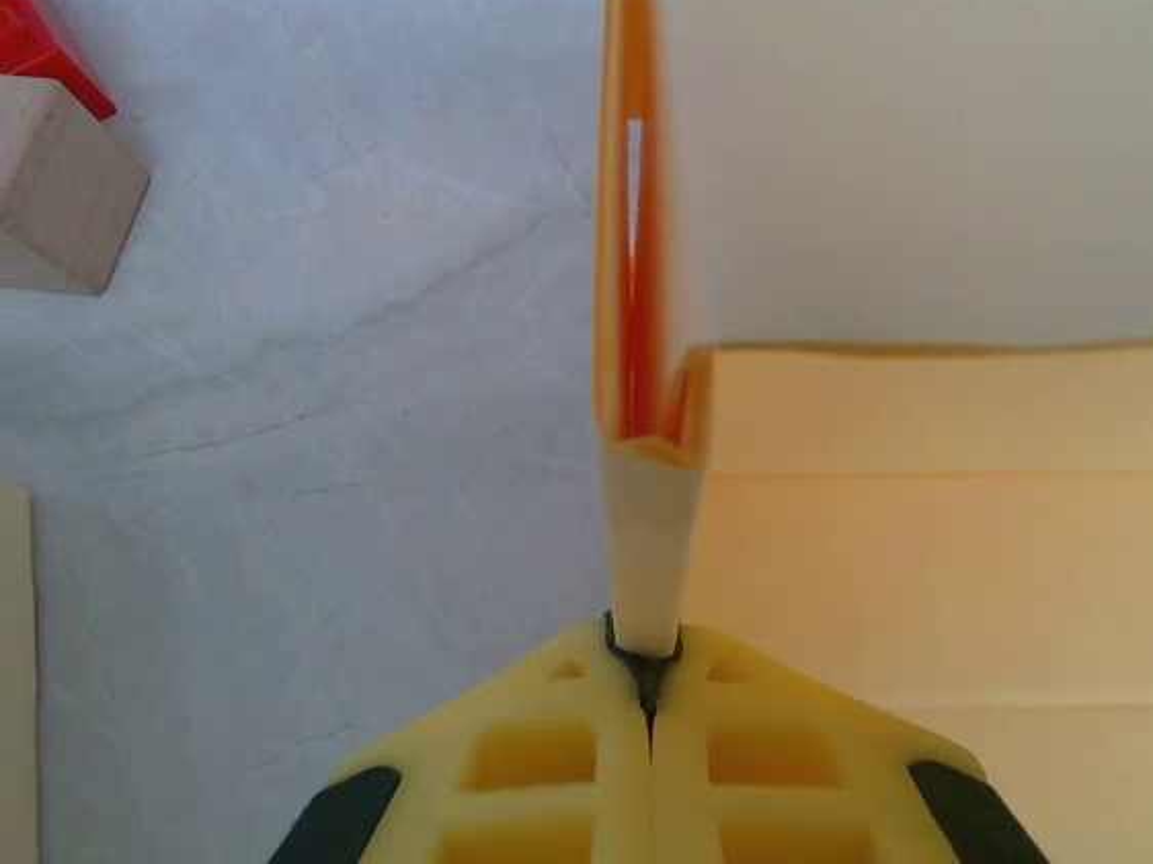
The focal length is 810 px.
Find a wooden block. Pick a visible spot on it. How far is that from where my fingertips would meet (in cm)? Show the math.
Where the fingertips would meet: pixel (651, 679), depth ≈ 9.3 cm
Wooden block: pixel (70, 181), depth ≈ 15.1 cm
Ahead = object depth − fingertip depth = 15.1 − 9.3 = 5.8 cm
Right of the fingertips ≈ -10.9 cm
Down from the fingertips ≈ -7.2 cm
Distance = √(ahead² + right² + down²) = √(5.8² + (-10.9)² + (-7.2)²) = 14.3 cm
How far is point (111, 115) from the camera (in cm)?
18.0
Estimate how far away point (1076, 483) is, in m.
0.142
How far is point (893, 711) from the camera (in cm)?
13.0
